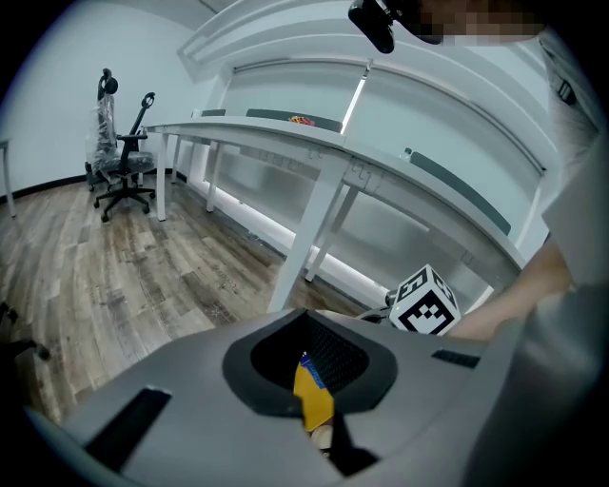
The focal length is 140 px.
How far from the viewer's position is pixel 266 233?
1.210 metres

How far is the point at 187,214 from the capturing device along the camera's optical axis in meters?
1.116

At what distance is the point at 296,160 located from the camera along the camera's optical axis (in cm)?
30.5

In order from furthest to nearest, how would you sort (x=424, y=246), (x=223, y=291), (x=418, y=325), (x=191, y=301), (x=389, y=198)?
(x=424, y=246), (x=223, y=291), (x=191, y=301), (x=389, y=198), (x=418, y=325)

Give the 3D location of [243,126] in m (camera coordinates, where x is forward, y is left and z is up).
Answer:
(0.321, 0.171, 0.320)

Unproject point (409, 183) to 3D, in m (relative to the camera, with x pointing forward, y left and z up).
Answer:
(0.222, -0.196, 0.108)

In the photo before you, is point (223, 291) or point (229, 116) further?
point (223, 291)

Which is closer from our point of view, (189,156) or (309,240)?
(309,240)

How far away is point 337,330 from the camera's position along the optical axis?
2.70 inches

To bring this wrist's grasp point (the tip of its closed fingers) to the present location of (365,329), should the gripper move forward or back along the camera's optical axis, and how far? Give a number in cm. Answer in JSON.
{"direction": "back", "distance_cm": 4.5}

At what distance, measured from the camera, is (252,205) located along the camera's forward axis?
1496 mm

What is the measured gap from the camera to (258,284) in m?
0.806

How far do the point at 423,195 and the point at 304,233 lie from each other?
26.4 cm

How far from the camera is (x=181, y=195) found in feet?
4.462

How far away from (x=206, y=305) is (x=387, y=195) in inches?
31.55

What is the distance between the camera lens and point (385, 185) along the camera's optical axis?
0.801ft

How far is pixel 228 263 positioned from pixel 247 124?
0.792 metres

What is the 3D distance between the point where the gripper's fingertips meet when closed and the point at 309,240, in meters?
0.238

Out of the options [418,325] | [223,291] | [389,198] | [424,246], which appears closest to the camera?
[418,325]

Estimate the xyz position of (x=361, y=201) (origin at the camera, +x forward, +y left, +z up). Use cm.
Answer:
(102.2, -42.8, 30.1)

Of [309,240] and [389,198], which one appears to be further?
[309,240]

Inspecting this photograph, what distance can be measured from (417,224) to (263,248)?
1.195 metres

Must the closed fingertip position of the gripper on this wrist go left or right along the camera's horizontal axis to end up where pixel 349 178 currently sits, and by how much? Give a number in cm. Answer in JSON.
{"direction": "right", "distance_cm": 8.3}

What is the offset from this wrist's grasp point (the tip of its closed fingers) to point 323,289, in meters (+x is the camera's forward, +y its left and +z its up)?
(0.859, -0.122, -0.287)

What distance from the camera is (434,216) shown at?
217 millimetres

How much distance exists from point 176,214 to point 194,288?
88.8 cm

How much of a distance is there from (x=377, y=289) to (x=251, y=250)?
3.413 feet
